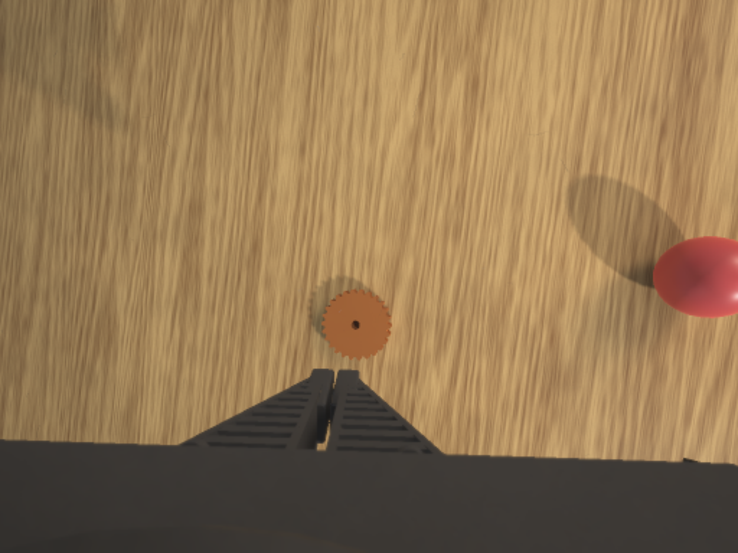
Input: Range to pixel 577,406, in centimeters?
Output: 19.7 centimeters.
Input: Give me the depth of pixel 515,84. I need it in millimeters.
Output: 201 millimeters.
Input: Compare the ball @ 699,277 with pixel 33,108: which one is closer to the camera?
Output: The ball @ 699,277.
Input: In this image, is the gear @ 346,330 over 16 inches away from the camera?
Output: Nope.
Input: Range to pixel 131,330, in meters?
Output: 0.247 meters.
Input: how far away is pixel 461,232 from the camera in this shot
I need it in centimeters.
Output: 20.7 centimeters.
